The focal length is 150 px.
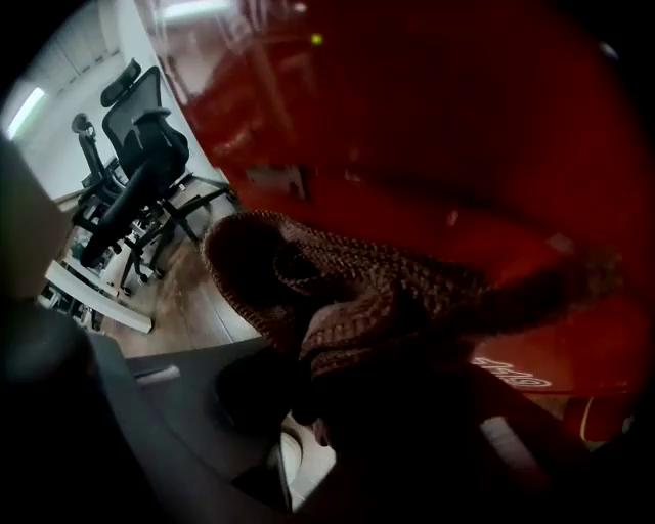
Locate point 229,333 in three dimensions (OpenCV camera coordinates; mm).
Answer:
(-265, 201, 355)

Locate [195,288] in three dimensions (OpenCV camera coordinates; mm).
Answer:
(-478, 106, 458)

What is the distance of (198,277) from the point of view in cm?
48.2

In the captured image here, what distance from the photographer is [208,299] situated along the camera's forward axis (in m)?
0.42

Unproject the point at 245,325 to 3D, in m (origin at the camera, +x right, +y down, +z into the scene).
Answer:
(-0.217, 0.176, 0.360)

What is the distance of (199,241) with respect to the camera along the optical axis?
0.52m

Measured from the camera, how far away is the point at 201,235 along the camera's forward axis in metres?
0.63

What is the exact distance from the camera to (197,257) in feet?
1.79

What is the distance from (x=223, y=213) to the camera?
689 millimetres

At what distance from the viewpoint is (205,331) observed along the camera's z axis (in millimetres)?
366

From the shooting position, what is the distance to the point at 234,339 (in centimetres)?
34.4

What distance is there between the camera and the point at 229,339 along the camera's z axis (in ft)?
1.14
